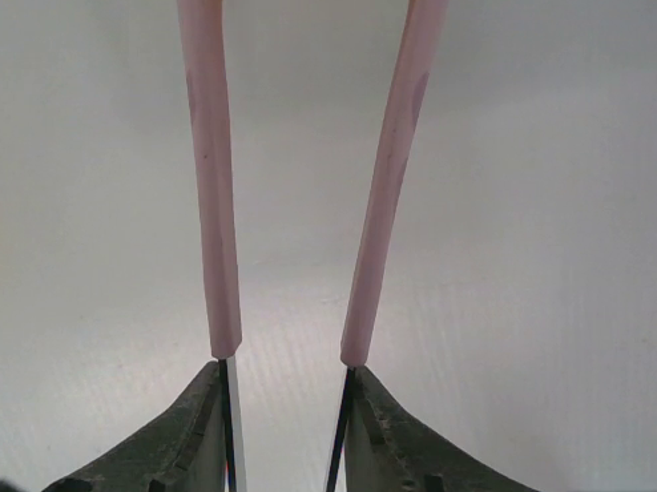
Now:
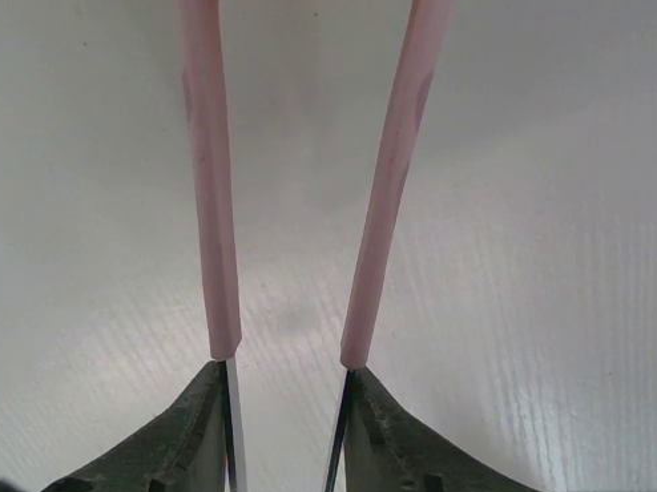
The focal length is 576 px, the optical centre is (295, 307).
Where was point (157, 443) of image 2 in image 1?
on the gripper
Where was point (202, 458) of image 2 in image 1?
on the gripper
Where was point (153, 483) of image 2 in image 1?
on the gripper
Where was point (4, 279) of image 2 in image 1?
[124, 189]
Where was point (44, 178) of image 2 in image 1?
[182, 100]
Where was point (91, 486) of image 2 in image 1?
on the gripper
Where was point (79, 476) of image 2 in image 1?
on the gripper
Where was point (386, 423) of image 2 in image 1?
on the gripper
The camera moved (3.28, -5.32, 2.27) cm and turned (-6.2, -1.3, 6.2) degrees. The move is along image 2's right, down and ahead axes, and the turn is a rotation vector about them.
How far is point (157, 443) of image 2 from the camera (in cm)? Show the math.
Same point in image 1: it moves with the camera, so can't triangulate
Estimated depth ≈ 9.1 cm
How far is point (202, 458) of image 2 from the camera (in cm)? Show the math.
Same point in image 1: it moves with the camera, so can't triangulate
Estimated depth ≈ 9.4 cm
